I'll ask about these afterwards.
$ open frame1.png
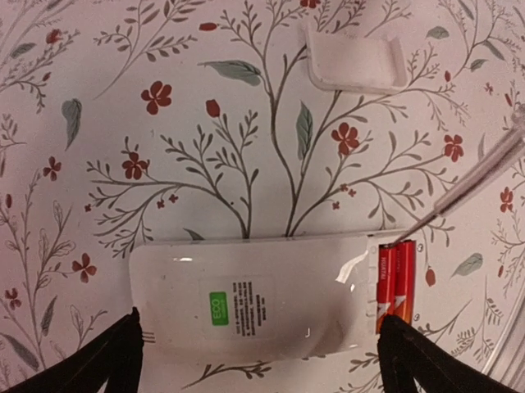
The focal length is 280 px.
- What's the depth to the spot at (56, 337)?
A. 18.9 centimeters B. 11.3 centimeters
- B
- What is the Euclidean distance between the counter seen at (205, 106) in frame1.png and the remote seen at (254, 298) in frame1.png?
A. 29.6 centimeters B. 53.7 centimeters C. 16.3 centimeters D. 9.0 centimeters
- D
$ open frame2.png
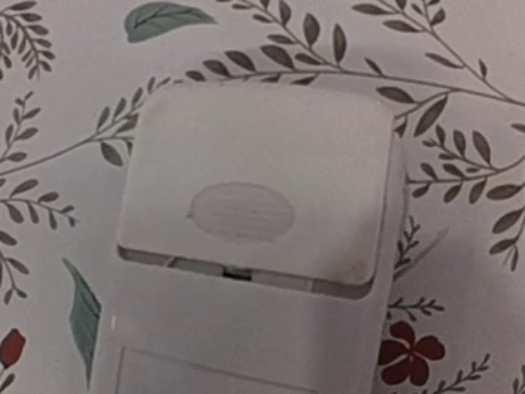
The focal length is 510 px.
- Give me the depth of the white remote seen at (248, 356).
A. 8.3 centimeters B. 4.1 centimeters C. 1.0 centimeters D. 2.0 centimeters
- A
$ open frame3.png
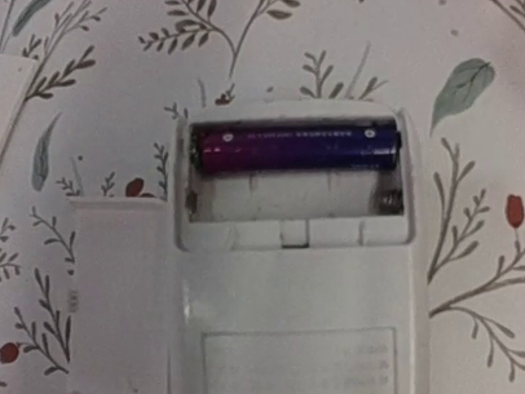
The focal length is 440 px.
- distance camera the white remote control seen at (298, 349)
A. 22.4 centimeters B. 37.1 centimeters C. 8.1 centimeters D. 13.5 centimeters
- C
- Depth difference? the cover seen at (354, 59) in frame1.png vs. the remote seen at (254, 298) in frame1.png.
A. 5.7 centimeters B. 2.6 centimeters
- B
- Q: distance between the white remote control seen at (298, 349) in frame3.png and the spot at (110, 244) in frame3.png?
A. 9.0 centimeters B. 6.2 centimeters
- B
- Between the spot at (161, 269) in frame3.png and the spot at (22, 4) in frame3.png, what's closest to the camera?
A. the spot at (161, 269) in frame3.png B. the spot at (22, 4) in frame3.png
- A
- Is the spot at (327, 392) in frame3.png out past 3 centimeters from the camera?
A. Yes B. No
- A
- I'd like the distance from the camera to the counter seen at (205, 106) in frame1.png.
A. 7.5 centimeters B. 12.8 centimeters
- B
